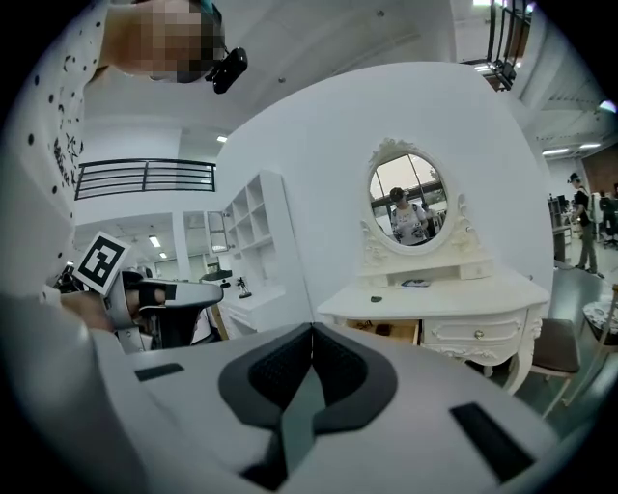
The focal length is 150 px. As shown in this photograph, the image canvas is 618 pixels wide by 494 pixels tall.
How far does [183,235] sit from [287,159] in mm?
2439

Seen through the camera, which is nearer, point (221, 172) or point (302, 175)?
point (302, 175)

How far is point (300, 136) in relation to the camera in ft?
3.818

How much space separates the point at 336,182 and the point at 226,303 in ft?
4.891

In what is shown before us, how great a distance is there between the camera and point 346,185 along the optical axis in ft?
3.220

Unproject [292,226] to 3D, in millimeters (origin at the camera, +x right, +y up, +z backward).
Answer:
(-178, 232, -1397)

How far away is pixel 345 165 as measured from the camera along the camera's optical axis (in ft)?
3.129

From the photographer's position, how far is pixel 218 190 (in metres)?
2.748

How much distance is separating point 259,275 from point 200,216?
214.8 cm

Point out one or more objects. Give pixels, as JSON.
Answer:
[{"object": "mirror", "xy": [408, 201]}]

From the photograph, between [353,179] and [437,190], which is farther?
[353,179]

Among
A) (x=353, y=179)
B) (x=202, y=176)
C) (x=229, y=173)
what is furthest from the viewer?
(x=202, y=176)

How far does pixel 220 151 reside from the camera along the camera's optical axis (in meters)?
2.577

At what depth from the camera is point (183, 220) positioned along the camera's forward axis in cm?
229.8

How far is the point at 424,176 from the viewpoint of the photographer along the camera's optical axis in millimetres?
656

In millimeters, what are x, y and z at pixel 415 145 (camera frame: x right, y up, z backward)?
(593, 592, -609)

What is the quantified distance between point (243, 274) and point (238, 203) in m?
0.898

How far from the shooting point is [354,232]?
100.1cm
